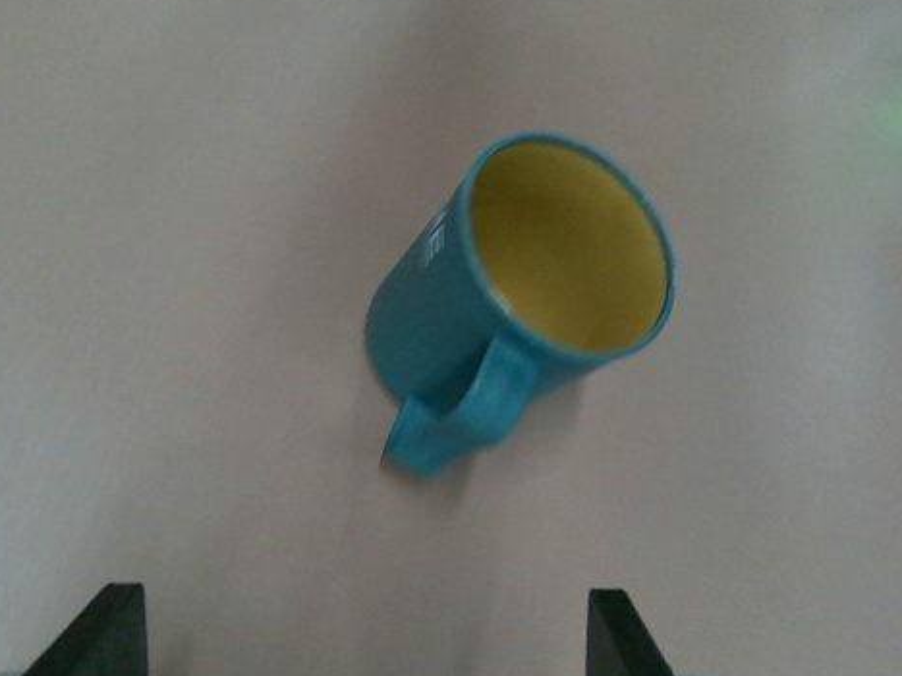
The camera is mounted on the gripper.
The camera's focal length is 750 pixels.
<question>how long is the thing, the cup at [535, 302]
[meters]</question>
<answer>I'd put the cup at [535, 302] at 0.115 m.</answer>
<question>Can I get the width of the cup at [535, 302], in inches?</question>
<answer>I'd estimate 2.5 in.</answer>
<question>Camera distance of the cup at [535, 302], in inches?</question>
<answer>Its depth is about 11.0 in.</answer>
